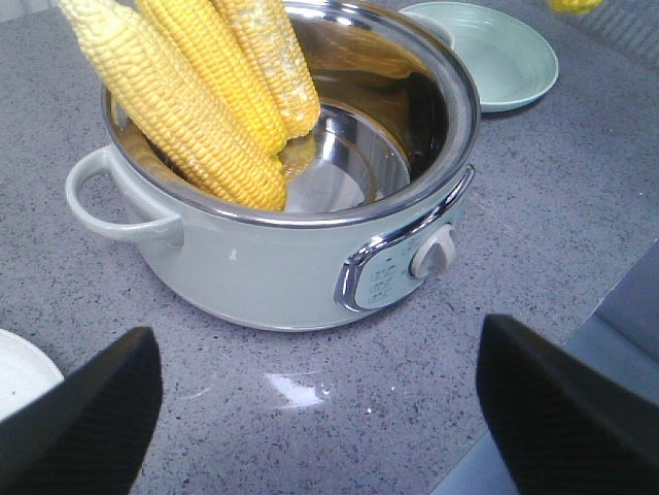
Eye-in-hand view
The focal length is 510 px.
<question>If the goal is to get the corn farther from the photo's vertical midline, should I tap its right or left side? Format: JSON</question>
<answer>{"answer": "right"}</answer>
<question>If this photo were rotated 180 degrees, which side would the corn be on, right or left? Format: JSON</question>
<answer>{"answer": "right"}</answer>
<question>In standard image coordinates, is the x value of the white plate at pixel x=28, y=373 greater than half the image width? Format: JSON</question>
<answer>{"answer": "no"}</answer>
